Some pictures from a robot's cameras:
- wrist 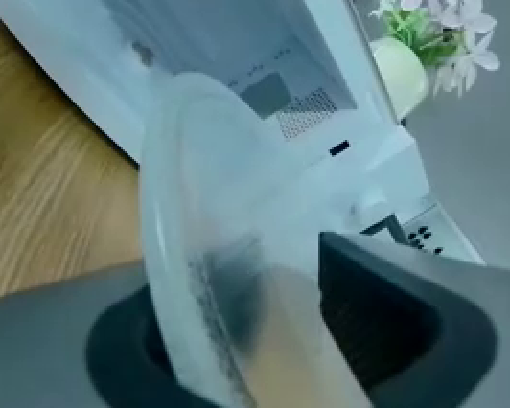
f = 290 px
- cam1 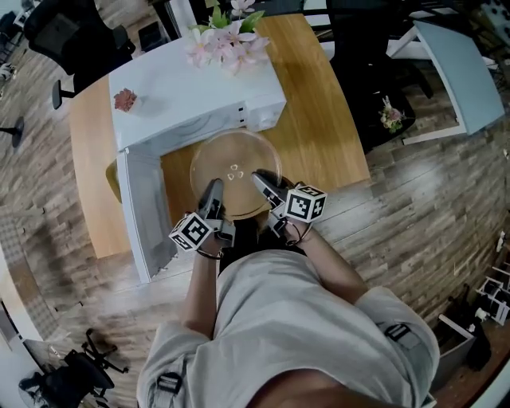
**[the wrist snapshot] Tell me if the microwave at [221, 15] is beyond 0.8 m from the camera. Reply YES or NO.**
NO

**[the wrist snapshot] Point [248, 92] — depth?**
0.395 m

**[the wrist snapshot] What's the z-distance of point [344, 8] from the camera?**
0.176 m

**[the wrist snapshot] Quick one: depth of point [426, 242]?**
6.326 m

